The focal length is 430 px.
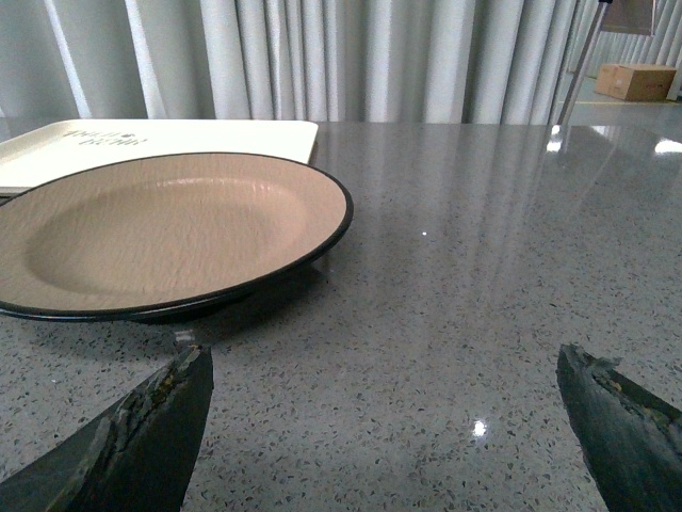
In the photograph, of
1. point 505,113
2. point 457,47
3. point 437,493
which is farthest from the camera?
point 505,113

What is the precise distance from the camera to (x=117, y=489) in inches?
2.59

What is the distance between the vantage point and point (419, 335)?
9.26 inches

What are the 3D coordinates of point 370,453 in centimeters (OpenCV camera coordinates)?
(1.2, 7.8, 17.2)

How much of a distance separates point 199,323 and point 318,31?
52.6cm

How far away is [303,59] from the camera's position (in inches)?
25.26

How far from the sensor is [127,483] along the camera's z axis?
0.068 m

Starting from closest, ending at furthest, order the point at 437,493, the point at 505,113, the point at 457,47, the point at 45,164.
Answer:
1. the point at 437,493
2. the point at 45,164
3. the point at 457,47
4. the point at 505,113

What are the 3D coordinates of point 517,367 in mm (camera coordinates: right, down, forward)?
(89, 54, 215)

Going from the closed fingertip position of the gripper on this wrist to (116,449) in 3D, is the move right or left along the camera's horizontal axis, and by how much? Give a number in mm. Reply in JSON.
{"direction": "left", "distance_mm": 43}

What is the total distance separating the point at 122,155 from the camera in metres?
0.518

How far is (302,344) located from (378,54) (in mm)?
557

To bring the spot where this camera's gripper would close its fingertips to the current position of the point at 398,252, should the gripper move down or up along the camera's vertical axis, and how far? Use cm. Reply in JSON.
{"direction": "up", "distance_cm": 2.9}

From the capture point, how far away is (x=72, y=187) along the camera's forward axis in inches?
12.03

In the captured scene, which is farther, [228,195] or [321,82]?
[321,82]

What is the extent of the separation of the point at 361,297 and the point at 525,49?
576 millimetres

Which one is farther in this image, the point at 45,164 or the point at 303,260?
the point at 45,164

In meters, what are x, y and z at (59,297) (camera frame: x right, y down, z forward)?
(-0.139, 0.018, 0.207)

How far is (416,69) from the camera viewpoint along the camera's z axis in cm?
68.1

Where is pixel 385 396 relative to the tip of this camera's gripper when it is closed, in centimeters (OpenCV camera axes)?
(1.3, 4.1, 9.8)

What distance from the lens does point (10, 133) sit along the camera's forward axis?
24.07 inches

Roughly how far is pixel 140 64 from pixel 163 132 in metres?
0.141

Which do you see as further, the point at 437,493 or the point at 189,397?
the point at 437,493

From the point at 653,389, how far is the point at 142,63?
2.398 feet

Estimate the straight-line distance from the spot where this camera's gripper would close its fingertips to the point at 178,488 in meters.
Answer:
0.050

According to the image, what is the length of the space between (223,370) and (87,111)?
664 millimetres

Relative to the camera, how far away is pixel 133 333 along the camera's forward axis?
0.768 feet
